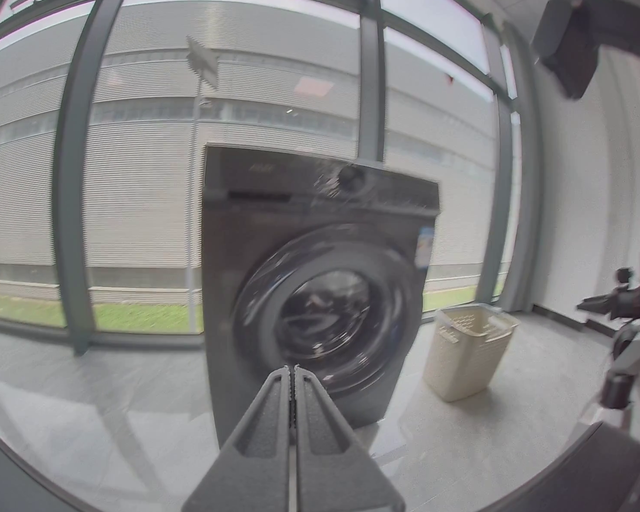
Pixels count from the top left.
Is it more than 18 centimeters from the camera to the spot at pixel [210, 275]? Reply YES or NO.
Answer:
YES
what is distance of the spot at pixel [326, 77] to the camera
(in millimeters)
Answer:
1001
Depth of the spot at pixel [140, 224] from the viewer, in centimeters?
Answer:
83.4
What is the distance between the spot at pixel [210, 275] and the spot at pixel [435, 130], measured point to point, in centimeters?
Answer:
158.9
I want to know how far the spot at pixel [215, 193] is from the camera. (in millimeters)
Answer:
359
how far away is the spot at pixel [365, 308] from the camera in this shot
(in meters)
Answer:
0.597
